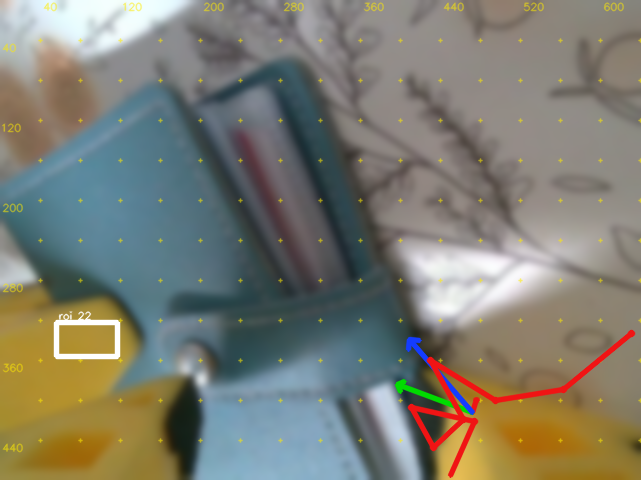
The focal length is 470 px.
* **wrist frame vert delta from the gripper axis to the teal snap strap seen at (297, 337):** up 1.5 cm
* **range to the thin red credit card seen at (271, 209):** 8.5 cm
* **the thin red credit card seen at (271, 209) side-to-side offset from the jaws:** left 0.6 cm
